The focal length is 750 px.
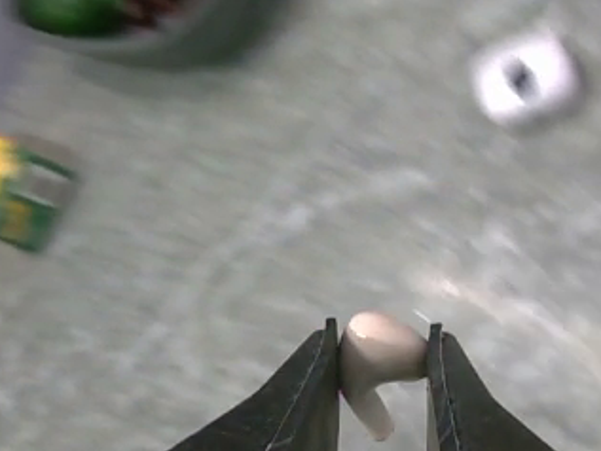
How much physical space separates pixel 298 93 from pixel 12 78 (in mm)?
383

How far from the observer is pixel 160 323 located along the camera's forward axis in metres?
0.520

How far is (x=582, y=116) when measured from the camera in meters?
0.388

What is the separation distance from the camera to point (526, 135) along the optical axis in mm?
405

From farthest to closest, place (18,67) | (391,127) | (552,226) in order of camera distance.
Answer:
(18,67)
(391,127)
(552,226)

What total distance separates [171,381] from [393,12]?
282 millimetres

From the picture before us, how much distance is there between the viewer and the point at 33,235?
619 mm

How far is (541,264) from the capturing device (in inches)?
14.69

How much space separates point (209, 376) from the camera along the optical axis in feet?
1.568

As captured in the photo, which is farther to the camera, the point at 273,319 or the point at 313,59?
the point at 313,59

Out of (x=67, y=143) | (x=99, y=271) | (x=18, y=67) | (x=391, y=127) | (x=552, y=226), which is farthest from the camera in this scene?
(x=18, y=67)

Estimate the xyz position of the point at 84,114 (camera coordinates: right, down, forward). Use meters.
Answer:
(-0.177, -0.092, 0.657)

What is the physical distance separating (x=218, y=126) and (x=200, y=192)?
5.2cm

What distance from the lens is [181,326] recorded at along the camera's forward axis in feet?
1.665

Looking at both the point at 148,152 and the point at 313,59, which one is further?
the point at 148,152

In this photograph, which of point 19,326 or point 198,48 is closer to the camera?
point 198,48

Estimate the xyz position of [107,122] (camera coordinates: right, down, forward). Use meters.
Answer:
(-0.154, -0.083, 0.635)

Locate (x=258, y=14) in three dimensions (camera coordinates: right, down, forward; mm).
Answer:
(-29, -154, 561)

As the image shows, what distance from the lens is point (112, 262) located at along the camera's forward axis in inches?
22.43

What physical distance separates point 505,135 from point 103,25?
1.178ft

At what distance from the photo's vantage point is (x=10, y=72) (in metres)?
0.775

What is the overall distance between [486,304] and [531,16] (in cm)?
17.6

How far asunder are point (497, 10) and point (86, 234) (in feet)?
1.146
